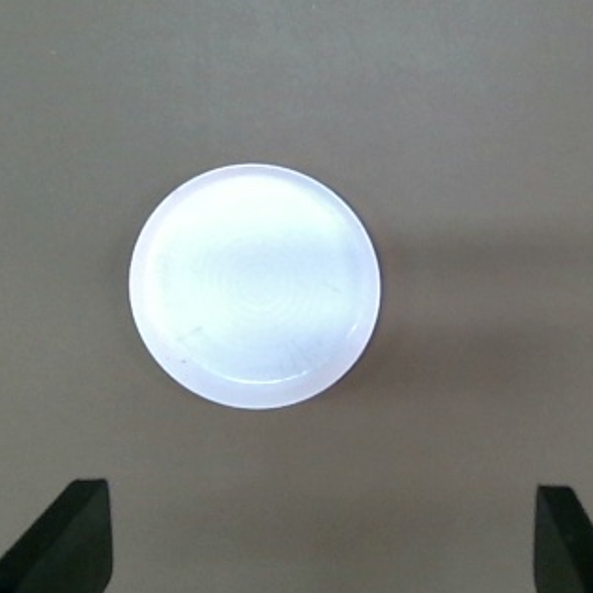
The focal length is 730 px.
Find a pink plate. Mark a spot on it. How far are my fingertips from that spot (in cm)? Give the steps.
Where the fingertips would meet: at (329, 502), depth ≈ 16.4 cm
Pink plate: at (257, 285), depth ≈ 54.5 cm
Forward = object depth - fingertip depth = 54.5 - 16.4 = 38.1 cm
Right of the fingertips ≈ -7.9 cm
Down from the fingertips ≈ -2.5 cm
Straight-line distance = √(forward² + right² + down²) = √(38.1² + (-7.9)² + (-2.5)²) = 39.0 cm
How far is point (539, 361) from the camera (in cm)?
55.7
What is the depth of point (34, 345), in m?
0.552
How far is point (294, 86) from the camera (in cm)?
52.6
